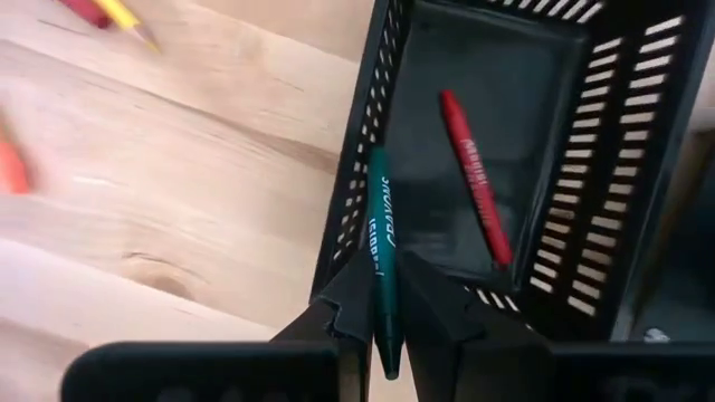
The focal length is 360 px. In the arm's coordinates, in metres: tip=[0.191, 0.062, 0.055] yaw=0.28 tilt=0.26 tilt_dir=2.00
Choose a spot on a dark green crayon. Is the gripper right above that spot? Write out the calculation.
Dark green crayon: pixel (380, 257)
Spot straight below the gripper: (382, 227)
Error right in the picture ≈ -0.003 m
Error up in the picture ≈ 0.004 m
Picture right, in the arm's axes = (cos(yaw), sin(yaw)) = (cos(0.28), sin(0.28)) = (0.961, 0.276)
Picture up, in the arm's axes = (-sin(yaw), cos(yaw)) = (-0.276, 0.961)
Move = error right × picture right + error up × picture up = -0.003 × (0.961, 0.276) + 0.004 × (-0.276, 0.961) = (-0.004, 0.003) m
New position = tip + move = (0.191, 0.062) + (-0.004, 0.003) = (0.187, 0.065) m
Length of the move = √((-0.004)² + 0.003²) = 0.005 m
Lined up (within 0.02 m)? 0.005 < 0.02, so yes
